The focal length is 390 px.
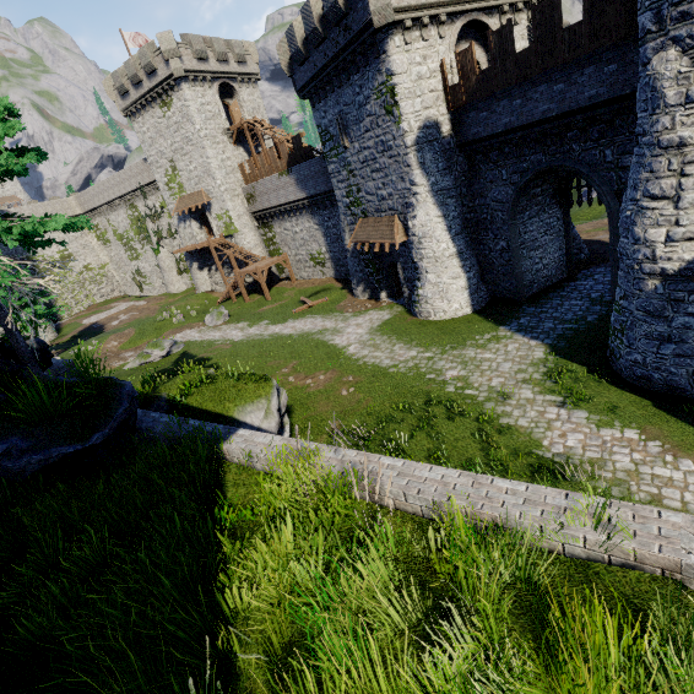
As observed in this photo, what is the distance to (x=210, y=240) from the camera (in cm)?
3940

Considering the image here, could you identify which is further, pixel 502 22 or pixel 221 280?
pixel 221 280

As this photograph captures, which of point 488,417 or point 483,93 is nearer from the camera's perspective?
point 488,417

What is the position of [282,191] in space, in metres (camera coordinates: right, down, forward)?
(-5.78, -13.99, 34.78)

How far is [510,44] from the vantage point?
1486 centimetres

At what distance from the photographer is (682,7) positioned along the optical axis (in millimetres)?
8706

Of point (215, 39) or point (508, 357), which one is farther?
point (215, 39)

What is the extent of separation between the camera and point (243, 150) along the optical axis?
130 feet

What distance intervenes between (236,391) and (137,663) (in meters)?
9.08

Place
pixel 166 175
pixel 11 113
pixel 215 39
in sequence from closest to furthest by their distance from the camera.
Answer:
1. pixel 11 113
2. pixel 215 39
3. pixel 166 175

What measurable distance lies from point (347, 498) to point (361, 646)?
1593 mm

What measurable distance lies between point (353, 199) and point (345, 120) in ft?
15.2

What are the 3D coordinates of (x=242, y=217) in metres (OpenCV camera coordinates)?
(-10.54, -13.07, 39.02)

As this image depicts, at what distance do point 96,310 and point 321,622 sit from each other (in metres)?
62.8

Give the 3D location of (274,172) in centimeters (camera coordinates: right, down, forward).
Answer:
(-666, -1602, 3530)

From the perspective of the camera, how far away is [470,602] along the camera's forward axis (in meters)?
3.44

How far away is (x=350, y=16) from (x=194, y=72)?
2385cm

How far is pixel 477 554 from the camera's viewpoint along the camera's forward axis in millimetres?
3529

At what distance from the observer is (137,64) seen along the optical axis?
35.1m

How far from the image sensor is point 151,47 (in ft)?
110

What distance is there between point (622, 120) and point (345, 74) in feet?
44.9

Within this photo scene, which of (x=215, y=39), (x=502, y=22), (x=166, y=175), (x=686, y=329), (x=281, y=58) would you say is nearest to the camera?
(x=686, y=329)

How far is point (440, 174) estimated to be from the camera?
19409 mm
